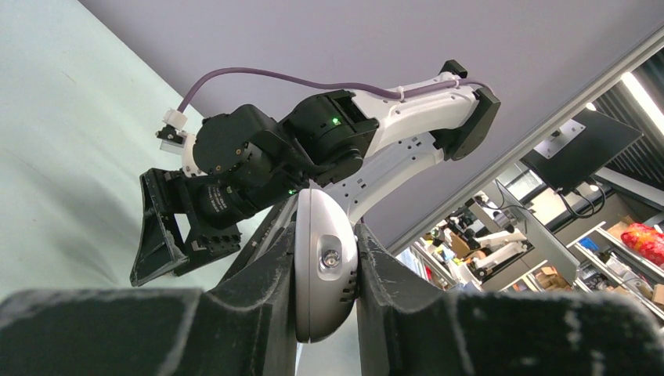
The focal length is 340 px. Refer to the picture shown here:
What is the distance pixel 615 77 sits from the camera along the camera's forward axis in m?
0.729

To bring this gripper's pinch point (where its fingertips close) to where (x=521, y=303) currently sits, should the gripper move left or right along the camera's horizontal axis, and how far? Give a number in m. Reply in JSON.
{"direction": "right", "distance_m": 0.020}

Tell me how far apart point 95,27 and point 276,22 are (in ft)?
1.242

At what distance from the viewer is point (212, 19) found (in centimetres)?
75.7

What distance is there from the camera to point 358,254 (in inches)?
4.31

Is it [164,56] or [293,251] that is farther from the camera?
[164,56]

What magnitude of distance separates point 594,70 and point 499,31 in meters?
0.229

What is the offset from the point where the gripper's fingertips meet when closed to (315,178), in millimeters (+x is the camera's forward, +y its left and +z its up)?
(182, 17, 29)

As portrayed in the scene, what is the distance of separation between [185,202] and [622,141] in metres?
0.945

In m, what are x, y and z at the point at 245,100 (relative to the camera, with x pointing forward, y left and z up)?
(0.812, 0.215, 0.212)

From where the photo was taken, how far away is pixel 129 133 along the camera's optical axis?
0.549 m

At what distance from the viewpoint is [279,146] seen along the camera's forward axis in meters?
0.303

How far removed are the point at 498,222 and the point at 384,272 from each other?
1.076 metres

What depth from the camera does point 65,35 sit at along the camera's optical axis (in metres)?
0.603

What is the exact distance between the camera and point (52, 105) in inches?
18.47

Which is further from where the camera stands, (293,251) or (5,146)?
(5,146)

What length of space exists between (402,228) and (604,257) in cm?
386.4

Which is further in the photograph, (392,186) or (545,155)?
(545,155)

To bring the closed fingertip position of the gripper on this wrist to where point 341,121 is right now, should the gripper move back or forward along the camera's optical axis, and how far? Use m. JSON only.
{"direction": "forward", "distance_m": 0.181}

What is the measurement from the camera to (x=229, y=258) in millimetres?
522

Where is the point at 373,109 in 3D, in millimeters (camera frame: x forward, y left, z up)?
(355, -41, 83)

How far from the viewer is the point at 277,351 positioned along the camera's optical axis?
0.073 m

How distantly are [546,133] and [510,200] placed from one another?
0.892ft

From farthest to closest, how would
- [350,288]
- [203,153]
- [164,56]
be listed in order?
[164,56] > [203,153] > [350,288]

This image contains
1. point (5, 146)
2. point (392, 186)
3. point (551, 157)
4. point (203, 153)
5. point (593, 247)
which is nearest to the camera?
point (203, 153)

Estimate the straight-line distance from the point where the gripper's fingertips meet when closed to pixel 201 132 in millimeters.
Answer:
196

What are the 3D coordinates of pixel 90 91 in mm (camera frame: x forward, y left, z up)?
(548, 401, 160)
